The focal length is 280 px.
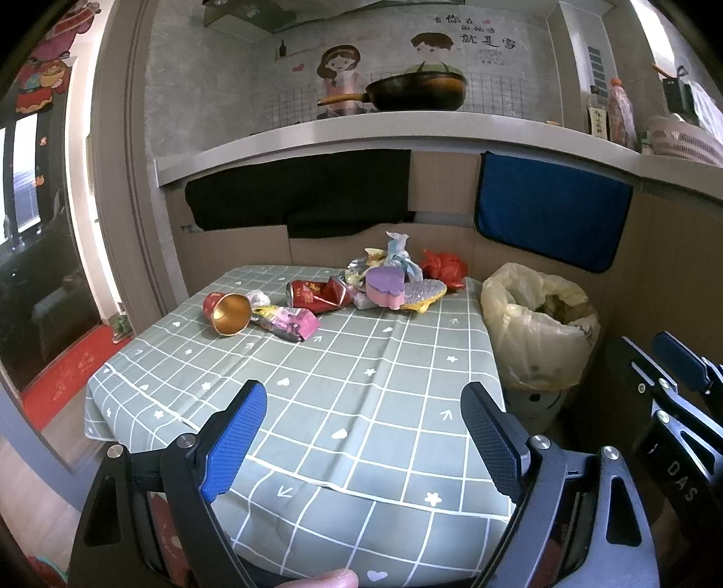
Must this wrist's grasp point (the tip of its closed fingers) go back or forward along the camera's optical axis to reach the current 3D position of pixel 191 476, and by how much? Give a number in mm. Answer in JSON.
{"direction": "back", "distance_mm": 77}

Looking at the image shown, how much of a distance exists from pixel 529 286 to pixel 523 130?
0.31 m

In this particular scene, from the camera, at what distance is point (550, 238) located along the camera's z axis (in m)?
0.48

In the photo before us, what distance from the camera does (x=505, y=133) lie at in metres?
0.40

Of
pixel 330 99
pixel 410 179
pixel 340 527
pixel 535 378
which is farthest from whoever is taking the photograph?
pixel 330 99

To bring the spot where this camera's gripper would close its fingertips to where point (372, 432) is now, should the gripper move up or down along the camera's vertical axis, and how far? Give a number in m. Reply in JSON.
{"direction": "down", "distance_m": 0.092}

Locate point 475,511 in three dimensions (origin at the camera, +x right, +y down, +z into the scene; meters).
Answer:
(0.092, 0.170, 0.167)

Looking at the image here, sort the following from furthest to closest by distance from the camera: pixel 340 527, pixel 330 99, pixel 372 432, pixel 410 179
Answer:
pixel 330 99 > pixel 410 179 > pixel 372 432 > pixel 340 527

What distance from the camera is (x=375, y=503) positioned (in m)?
0.18

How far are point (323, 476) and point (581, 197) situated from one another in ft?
2.11

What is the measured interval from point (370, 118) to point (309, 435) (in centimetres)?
54.5

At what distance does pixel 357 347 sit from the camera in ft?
1.26

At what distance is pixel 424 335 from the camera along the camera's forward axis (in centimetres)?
40.5

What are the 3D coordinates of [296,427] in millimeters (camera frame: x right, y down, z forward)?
(-69, 128, 261)

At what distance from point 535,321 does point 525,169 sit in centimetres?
30.4

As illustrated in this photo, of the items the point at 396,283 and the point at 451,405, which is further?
the point at 396,283

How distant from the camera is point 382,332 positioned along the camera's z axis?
16.38 inches

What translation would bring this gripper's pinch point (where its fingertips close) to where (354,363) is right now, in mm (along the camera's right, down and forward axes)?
(-11, 43, 223)

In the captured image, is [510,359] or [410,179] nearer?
[510,359]

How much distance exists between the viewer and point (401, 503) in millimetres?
183

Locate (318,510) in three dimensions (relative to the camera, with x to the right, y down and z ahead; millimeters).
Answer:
(-36, 167, 177)

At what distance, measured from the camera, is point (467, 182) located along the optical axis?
1.629 feet

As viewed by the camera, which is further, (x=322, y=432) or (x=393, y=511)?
(x=322, y=432)

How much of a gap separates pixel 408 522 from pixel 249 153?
745mm

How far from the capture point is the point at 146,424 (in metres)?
0.23

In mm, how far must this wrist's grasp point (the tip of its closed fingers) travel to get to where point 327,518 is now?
144

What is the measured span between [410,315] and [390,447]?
9.98 inches
